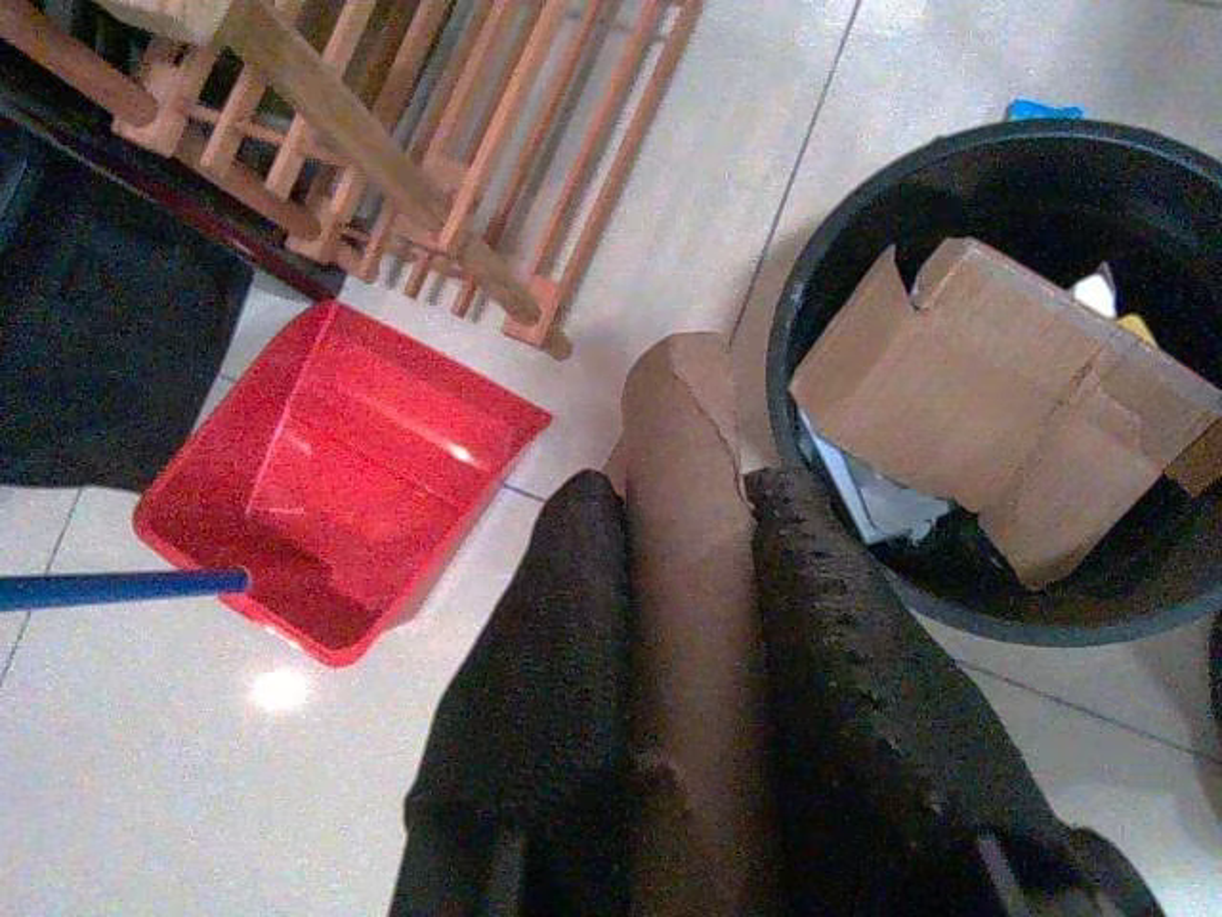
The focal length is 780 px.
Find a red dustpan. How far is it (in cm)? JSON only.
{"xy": [346, 480], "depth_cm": 72.7}
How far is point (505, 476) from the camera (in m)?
0.680
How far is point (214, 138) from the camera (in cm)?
38.9
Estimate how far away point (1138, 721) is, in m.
0.561
